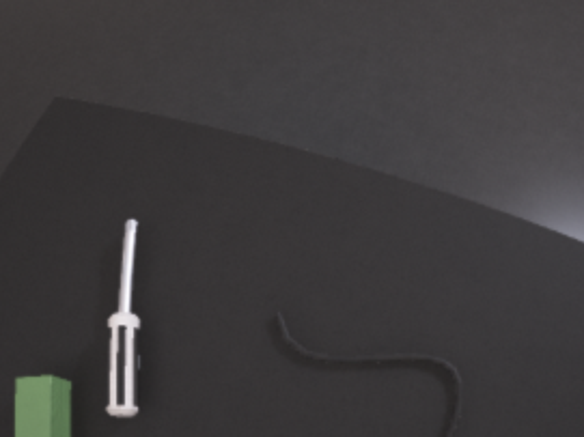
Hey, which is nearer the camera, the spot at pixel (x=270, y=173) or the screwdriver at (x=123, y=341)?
the screwdriver at (x=123, y=341)
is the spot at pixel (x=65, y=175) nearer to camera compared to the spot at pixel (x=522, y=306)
no
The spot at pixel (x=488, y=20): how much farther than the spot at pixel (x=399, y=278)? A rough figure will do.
110 cm
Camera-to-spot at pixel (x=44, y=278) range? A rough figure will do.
35 cm
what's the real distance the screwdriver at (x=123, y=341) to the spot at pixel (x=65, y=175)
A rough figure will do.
18 cm
